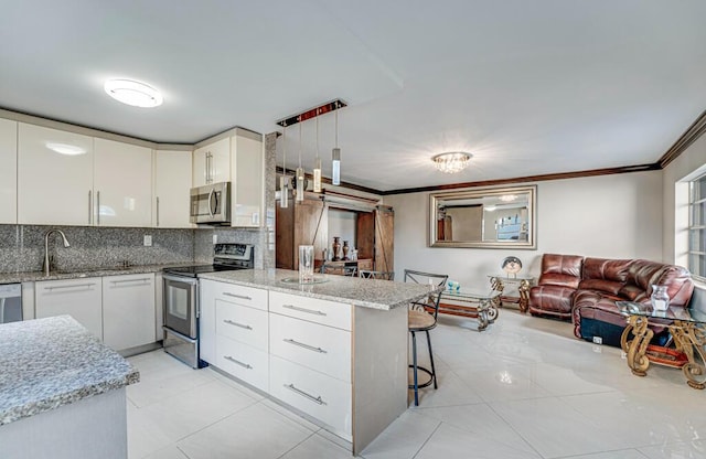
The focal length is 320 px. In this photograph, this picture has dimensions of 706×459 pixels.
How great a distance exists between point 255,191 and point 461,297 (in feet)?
9.70

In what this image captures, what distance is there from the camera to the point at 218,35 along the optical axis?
1.63 metres

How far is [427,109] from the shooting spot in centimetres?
261

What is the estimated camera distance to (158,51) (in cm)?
175

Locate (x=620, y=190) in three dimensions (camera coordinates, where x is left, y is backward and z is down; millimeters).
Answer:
(-3985, -4730, -583)

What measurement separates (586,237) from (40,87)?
257 inches

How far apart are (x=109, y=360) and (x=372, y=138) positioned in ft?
9.68

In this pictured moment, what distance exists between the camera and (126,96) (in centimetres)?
216

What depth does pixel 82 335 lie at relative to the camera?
110 cm

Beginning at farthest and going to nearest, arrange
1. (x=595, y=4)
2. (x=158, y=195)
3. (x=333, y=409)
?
(x=158, y=195) → (x=333, y=409) → (x=595, y=4)

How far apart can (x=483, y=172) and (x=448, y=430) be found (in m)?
3.98

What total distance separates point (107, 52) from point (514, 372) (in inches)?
147

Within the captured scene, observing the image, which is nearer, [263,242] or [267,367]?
[267,367]

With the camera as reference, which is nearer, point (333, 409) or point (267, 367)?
point (333, 409)

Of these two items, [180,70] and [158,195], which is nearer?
[180,70]

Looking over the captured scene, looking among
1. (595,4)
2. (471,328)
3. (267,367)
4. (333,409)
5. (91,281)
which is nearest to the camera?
(595,4)

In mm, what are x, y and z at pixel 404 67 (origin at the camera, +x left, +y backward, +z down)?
(-318, -1971, -1003)

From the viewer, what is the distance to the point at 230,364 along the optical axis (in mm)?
2535

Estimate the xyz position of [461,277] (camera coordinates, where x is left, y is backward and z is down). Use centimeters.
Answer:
(-205, -600, 91)

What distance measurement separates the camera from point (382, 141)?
349 centimetres

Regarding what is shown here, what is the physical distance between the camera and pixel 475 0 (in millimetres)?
1418

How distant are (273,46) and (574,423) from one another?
293 cm

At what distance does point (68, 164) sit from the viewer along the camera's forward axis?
112 inches
